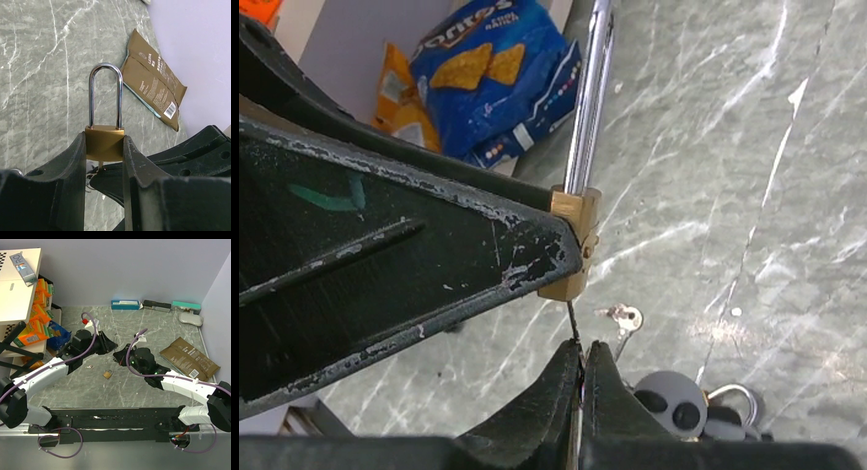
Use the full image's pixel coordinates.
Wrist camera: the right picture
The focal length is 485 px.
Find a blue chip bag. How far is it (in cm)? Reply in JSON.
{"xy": [490, 68], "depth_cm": 46.7}
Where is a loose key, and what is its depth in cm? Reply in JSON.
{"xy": [623, 318], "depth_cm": 37.2}
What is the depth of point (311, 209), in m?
0.106
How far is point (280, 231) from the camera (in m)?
0.106
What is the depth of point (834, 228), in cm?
29.8
